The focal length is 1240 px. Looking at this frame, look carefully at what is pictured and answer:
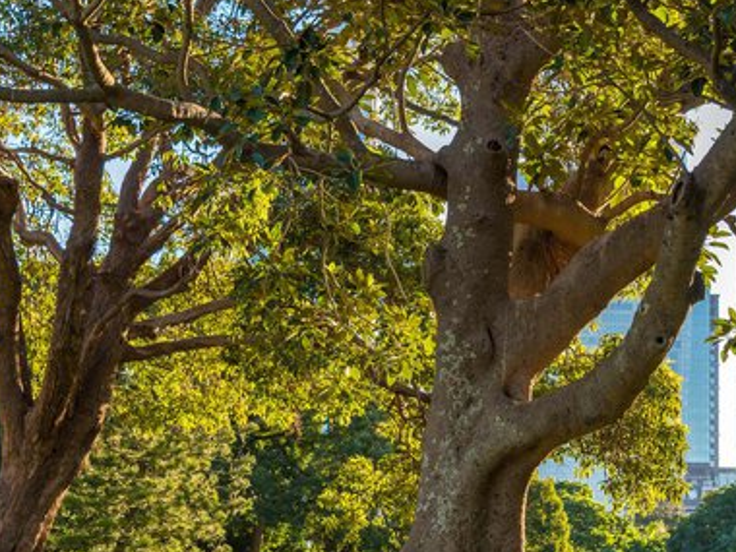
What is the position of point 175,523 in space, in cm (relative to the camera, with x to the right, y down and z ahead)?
(-486, 634, 3235)

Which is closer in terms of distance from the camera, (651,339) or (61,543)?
(651,339)

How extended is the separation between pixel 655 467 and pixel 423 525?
8.45m

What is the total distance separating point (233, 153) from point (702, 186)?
125 inches

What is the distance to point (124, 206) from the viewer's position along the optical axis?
19.7m

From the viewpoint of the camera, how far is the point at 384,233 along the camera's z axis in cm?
1188

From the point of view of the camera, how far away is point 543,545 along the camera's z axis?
32.5m

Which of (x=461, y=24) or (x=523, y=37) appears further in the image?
(x=523, y=37)

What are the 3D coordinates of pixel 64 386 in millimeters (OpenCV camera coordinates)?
(-4424, 1637, 18932)

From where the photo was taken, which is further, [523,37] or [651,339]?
[523,37]

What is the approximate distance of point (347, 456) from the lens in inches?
1379

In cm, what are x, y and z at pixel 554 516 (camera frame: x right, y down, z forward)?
(505, 650, 3315)

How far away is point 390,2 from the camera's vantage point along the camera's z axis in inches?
379

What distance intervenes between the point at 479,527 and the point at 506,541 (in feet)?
1.13

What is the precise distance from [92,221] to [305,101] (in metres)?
12.3

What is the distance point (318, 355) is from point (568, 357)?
16.2 feet

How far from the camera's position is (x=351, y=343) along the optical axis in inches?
526

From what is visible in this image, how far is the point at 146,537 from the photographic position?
105 feet

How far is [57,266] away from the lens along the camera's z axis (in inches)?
864

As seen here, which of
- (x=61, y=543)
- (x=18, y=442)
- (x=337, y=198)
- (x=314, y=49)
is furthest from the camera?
(x=61, y=543)

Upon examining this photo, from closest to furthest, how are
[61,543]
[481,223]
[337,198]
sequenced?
[337,198] → [481,223] → [61,543]

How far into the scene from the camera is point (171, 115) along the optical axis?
30.8 ft

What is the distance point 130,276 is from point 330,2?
989cm
